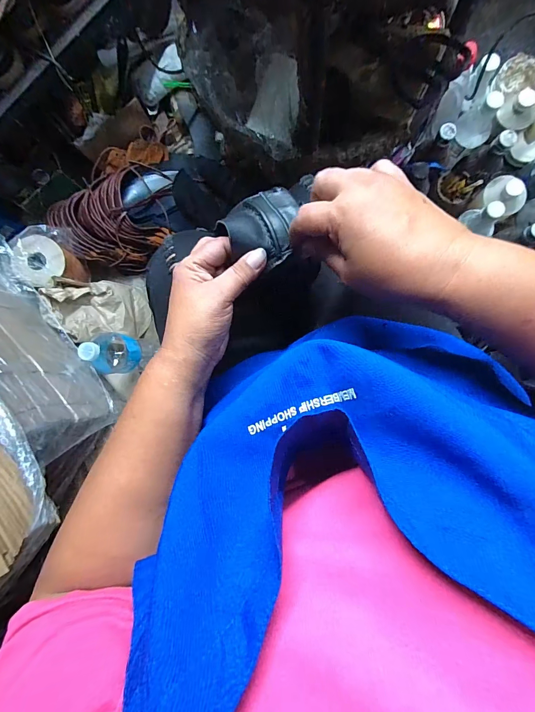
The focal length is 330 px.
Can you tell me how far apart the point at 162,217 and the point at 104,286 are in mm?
204

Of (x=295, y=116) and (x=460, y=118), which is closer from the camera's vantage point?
(x=295, y=116)

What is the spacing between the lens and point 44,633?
0.200m

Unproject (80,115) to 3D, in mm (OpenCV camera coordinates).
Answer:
(-411, -530, 725)

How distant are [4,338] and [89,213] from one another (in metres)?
0.352

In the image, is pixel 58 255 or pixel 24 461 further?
pixel 58 255

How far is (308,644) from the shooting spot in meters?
0.137

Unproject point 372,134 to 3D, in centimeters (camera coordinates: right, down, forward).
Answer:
(15.5, -32.6, 48.3)

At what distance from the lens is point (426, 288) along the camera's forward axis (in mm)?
207

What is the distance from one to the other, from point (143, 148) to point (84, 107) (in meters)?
0.140

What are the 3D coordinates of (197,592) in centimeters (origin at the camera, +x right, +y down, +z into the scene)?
(-3.3, 11.3, 15.8)

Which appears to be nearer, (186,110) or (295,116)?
(295,116)

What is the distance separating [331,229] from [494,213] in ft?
1.663

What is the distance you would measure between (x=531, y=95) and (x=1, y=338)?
974mm

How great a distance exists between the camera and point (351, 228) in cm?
21.2

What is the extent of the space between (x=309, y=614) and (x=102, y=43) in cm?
96.8

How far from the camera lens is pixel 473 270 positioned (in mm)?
195

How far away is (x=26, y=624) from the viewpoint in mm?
211

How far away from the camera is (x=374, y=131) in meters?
0.482

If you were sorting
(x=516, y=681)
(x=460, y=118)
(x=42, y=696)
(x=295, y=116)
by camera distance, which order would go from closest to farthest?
1. (x=516, y=681)
2. (x=42, y=696)
3. (x=295, y=116)
4. (x=460, y=118)

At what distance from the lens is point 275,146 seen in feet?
1.455

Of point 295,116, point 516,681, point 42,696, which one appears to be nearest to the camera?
point 516,681

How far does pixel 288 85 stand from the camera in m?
0.409
